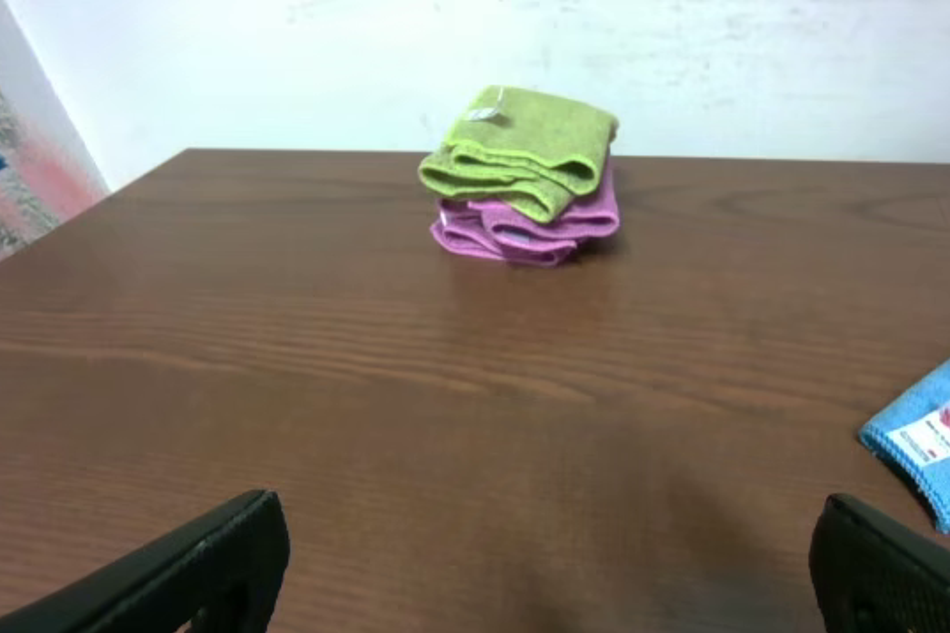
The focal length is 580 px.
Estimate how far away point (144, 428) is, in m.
0.33
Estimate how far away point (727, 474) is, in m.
0.28
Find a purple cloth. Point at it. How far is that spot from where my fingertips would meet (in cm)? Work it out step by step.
Where the fingertips would meet: at (538, 522), depth ~ 9.5 cm
Purple cloth: at (482, 230), depth ~ 42.9 cm
Forward = object depth - fingertip depth = 42.9 - 9.5 = 33.4 cm
Right of the fingertips ~ -4.5 cm
Down from the fingertips ~ -10.0 cm
Distance = sqrt(forward**2 + right**2 + down**2) = sqrt(33.4**2 + (-4.5)**2 + (-10.0)**2) = 35.2 cm
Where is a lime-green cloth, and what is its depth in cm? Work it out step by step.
Pixel: (522, 158)
Edge pixels: (448, 132), (601, 173)
Size in the image = sqrt((601 - 448)**2 + (173 - 132)**2) = 158 px
Real size ~ 11.4 cm
Depth = focal length * real size / size in the image = 580 * 11.4 / 158 = 41.8 cm
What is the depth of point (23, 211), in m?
0.70
